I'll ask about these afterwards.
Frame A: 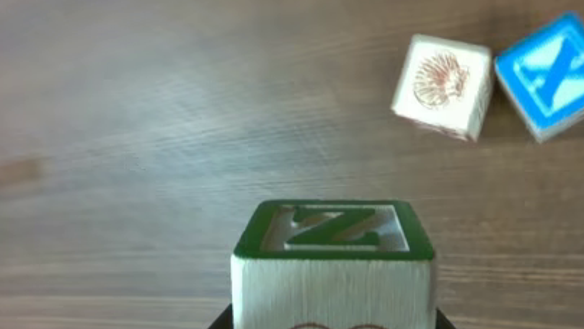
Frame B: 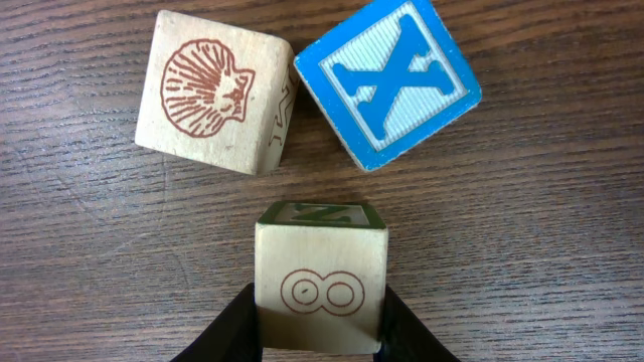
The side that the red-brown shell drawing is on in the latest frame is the left.
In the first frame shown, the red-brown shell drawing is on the right.
